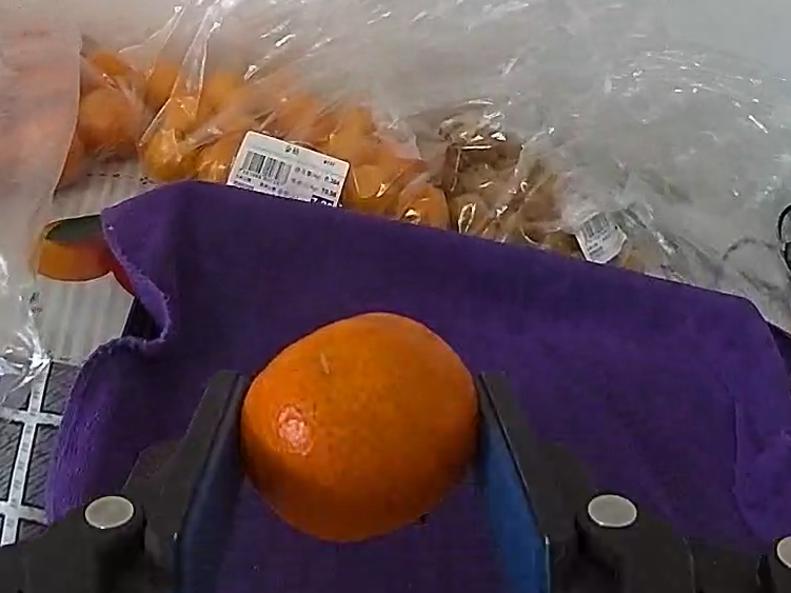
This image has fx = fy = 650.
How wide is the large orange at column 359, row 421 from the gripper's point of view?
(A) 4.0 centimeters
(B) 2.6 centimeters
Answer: A
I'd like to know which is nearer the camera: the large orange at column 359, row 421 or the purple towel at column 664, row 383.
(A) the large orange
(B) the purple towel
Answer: A
